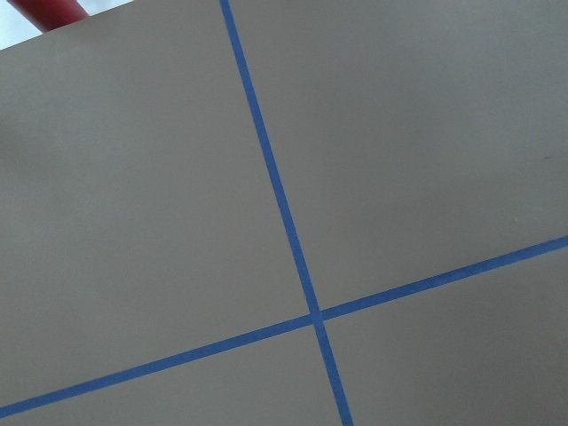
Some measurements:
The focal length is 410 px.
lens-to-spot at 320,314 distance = 0.396 m
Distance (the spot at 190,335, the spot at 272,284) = 0.095 m
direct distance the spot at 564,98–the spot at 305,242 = 0.293 m
